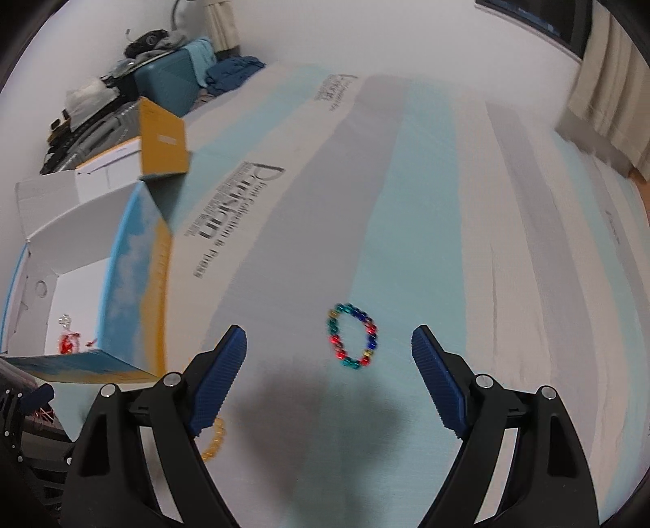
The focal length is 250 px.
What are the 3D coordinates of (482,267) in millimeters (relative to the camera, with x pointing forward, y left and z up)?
(320, -222, -5)

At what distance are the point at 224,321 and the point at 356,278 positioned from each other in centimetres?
16.7

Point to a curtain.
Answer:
(605,94)

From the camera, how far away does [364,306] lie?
286mm

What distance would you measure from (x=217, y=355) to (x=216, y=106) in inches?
35.47

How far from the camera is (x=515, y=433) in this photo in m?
0.183

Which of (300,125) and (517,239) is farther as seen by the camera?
(300,125)

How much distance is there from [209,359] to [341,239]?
279mm

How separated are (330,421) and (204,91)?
3.711 ft

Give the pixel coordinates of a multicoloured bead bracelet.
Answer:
(352, 342)

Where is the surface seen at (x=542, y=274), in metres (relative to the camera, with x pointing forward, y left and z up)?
(0.312, -0.356, -0.017)

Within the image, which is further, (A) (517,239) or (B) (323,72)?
(B) (323,72)

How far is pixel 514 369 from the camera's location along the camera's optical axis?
0.751 ft

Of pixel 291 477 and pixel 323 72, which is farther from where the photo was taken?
pixel 323 72

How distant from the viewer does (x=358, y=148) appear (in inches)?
19.23

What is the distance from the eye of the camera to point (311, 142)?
50.3 cm

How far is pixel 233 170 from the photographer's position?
1.467 feet

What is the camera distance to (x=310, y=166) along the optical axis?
44.7cm

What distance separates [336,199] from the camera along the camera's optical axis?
392 millimetres
